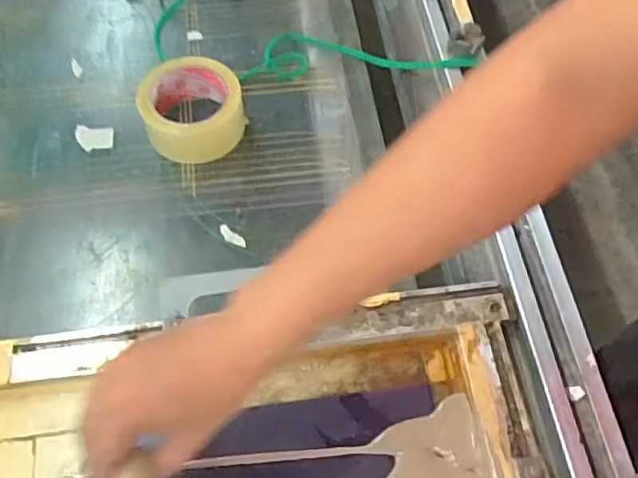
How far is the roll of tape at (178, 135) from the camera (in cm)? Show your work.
Edge pixels: (136, 105), (244, 105)
Physical size: about 11.1 cm
Size in the image = 244 - 136 = 108 px
Focal length: about 620 px
Depth = focal length * physical size / size in the image = 620 * 11.1 / 108 = 63.7 cm
